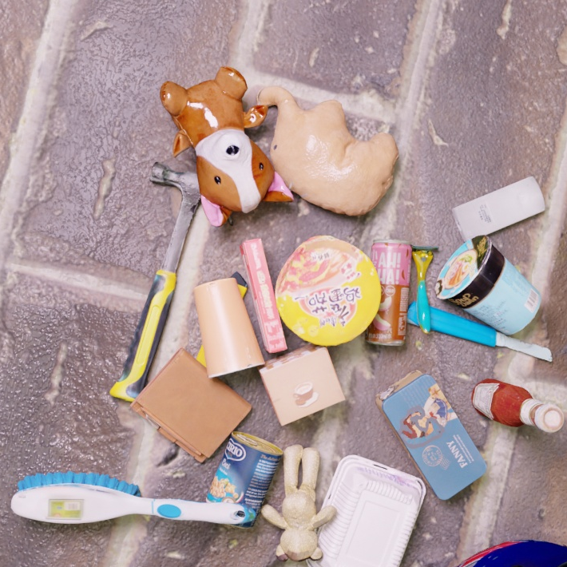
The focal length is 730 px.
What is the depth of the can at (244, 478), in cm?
99.6
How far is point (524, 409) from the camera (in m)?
0.955
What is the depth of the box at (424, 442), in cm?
104.3
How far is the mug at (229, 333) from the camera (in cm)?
97.9
